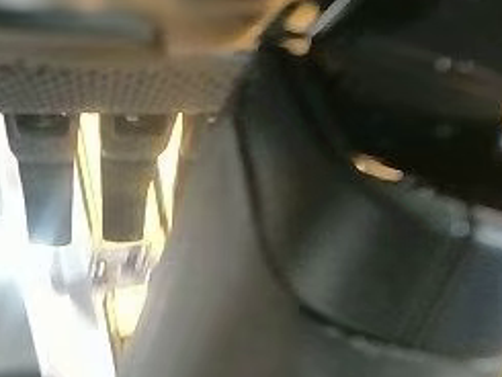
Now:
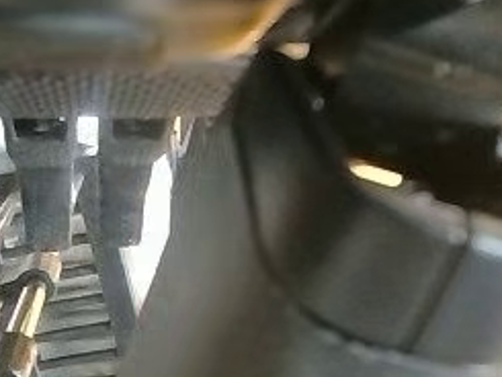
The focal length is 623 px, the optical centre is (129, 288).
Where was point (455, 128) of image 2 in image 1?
on the gripper
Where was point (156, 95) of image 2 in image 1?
on the gripper
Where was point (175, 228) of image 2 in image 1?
on the gripper
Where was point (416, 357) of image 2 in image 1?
on the gripper
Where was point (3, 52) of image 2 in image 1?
on the gripper
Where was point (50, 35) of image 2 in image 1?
on the gripper
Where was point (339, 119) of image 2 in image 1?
on the gripper
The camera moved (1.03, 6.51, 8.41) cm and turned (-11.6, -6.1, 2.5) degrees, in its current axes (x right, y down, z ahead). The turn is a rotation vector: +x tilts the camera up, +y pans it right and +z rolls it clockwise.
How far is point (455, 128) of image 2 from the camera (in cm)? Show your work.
In image 1: it moves with the camera, so can't triangulate
Estimated depth ≈ 6.0 cm
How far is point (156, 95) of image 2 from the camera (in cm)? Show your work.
In image 1: it moves with the camera, so can't triangulate
Estimated depth ≈ 8.0 cm
